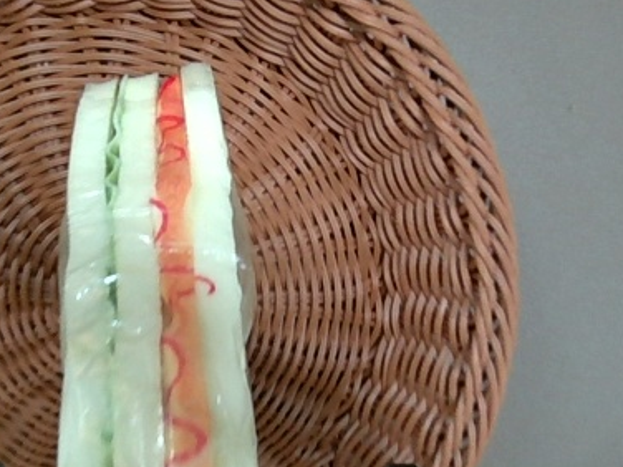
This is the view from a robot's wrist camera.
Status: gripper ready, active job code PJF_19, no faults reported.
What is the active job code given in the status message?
PJF_19

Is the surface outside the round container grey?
Yes, the surface outside it is grey.

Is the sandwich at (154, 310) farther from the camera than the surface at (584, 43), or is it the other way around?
surface at (584, 43)

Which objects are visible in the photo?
A wrapped sandwich and a wicker basket

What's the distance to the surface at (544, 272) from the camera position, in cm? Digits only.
29.8

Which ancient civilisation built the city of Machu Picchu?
The Inca civilisation

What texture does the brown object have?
A woven wicker texture

